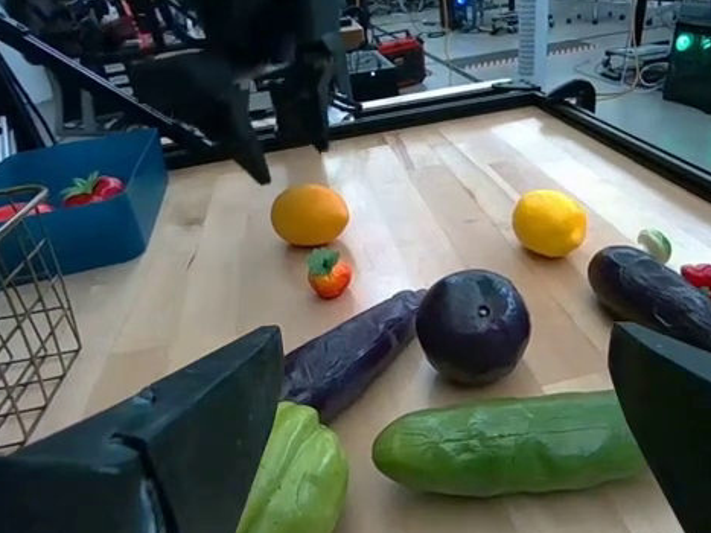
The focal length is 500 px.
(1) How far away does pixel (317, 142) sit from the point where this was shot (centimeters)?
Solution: ~45.2 centimeters
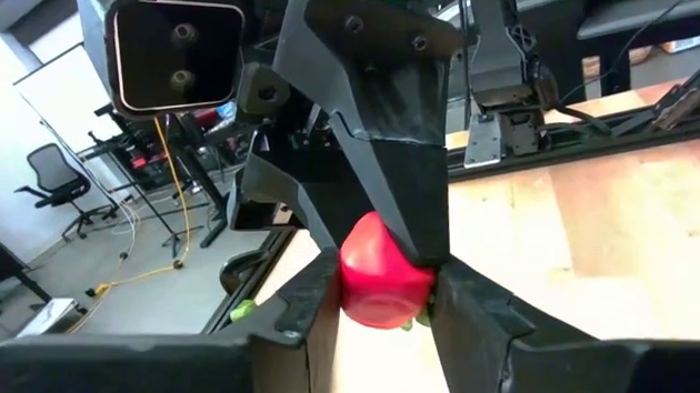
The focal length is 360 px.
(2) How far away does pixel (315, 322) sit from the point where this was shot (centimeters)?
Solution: ~6.3 centimeters
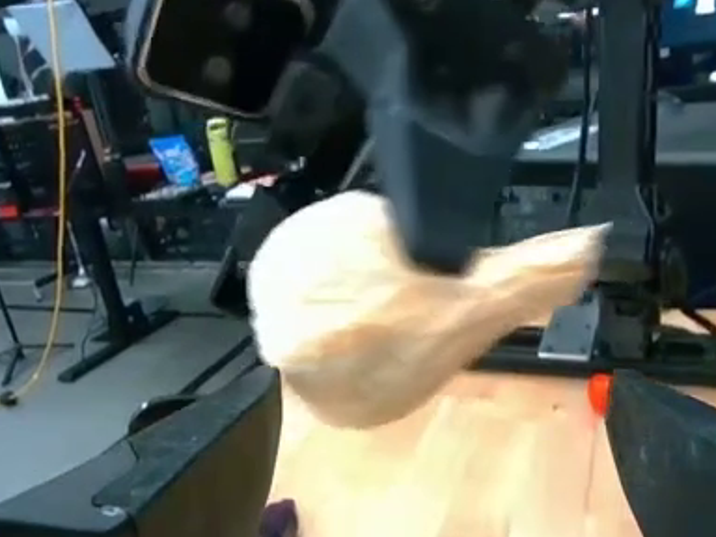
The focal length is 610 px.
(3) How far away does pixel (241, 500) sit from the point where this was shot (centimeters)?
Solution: ~8.6 centimeters
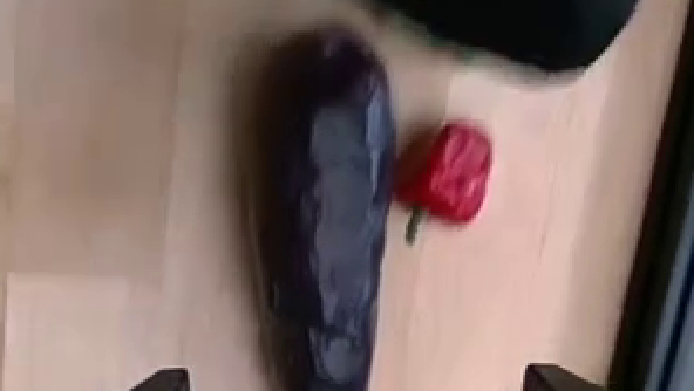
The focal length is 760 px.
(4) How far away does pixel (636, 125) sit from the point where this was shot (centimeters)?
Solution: ~31.0 centimeters
